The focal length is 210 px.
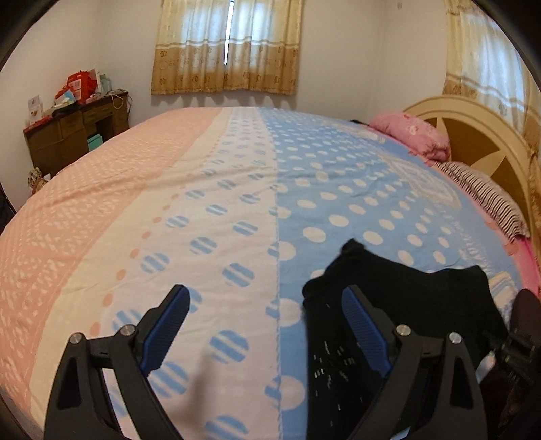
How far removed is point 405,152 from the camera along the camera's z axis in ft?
2.578

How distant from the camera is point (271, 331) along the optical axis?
0.518 feet

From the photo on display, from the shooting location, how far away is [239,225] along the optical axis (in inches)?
10.16

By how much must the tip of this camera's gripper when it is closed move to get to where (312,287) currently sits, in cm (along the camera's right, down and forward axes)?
(4.4, 1.6, 4.8)

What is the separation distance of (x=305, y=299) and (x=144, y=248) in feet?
0.585

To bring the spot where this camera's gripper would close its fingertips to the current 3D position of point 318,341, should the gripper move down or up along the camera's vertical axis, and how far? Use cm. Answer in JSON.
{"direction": "down", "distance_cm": 4.8}

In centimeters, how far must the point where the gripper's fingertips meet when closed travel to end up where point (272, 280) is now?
7.0

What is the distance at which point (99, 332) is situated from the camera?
4.49 inches

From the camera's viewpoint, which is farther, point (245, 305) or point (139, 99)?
point (139, 99)

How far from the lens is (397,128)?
971 mm

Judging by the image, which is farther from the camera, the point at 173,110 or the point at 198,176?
the point at 173,110

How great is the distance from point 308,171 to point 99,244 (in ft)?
1.287

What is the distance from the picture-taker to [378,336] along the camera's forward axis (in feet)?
0.217

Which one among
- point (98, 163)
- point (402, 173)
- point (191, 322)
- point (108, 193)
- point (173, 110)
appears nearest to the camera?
point (191, 322)

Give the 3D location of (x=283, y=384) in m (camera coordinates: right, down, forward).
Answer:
(0.014, 0.114, 0.123)

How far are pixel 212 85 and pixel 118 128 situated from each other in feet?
3.538

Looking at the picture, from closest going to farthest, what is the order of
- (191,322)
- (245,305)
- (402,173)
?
(191,322), (245,305), (402,173)

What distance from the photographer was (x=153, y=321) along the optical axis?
0.240 ft

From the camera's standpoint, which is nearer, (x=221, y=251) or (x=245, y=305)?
(x=245, y=305)

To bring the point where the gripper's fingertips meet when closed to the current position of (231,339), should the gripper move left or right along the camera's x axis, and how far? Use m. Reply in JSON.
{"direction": "left", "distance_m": 0.025}

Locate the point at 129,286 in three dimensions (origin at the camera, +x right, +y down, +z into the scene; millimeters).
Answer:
(-128, 52, 162)

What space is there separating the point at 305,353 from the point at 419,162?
980 millimetres

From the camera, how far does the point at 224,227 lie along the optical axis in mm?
253

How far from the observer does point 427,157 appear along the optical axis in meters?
0.834

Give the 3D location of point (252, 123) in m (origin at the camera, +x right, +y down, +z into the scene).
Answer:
(-0.045, -0.438, 0.761)

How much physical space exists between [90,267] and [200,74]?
2157mm

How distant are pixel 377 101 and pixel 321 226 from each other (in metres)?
2.314
